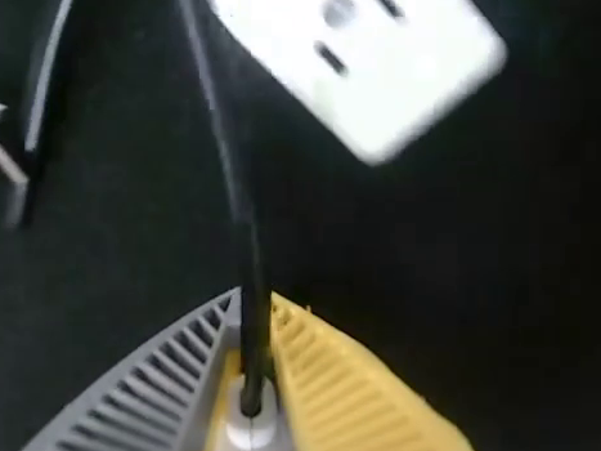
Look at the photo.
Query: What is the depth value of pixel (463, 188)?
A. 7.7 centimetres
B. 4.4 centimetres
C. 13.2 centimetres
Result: C. 13.2 centimetres
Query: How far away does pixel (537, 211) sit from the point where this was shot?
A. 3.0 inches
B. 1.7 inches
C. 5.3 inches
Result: C. 5.3 inches
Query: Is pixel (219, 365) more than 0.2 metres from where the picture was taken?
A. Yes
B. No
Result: B. No
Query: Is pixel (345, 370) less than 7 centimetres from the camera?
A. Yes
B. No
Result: B. No
